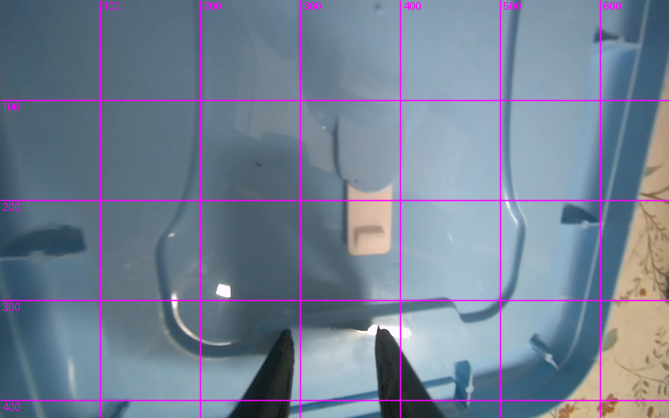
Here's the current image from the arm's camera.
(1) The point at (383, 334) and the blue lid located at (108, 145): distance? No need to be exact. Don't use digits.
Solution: Eleven centimetres.
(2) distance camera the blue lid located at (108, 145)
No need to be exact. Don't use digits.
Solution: Eight centimetres.
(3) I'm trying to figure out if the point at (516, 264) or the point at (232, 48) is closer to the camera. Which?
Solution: The point at (232, 48).
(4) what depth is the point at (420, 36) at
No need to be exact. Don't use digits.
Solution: Nine centimetres.
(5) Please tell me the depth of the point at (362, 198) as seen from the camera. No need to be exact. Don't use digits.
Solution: Nine centimetres.
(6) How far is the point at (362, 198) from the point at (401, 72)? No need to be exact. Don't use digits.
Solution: Five centimetres.
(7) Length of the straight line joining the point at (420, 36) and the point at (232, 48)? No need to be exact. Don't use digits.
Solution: Seven centimetres.
